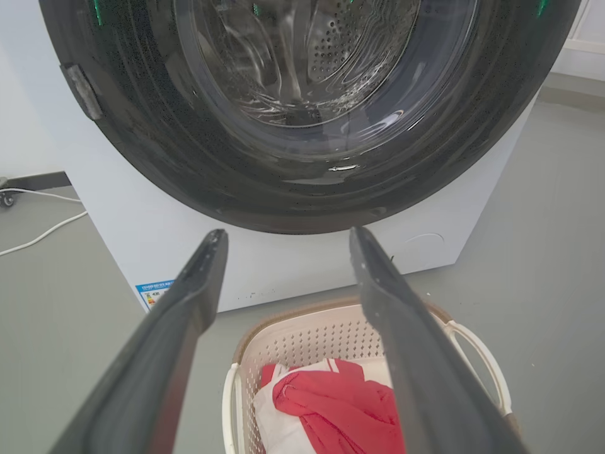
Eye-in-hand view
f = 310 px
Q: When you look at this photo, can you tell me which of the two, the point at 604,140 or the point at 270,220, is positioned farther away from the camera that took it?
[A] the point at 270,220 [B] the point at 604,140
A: [B] the point at 604,140
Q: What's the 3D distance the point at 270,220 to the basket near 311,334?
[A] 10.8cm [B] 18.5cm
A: [B] 18.5cm
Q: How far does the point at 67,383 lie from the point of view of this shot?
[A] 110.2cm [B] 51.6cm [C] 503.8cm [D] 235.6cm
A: [B] 51.6cm
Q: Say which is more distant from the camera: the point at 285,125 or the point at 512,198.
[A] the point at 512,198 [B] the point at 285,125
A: [A] the point at 512,198
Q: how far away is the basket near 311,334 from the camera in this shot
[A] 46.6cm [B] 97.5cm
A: [A] 46.6cm
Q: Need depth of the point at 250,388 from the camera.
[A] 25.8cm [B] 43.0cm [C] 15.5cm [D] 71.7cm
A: [B] 43.0cm
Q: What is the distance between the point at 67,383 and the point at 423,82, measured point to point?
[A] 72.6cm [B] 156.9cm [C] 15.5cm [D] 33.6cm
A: [A] 72.6cm
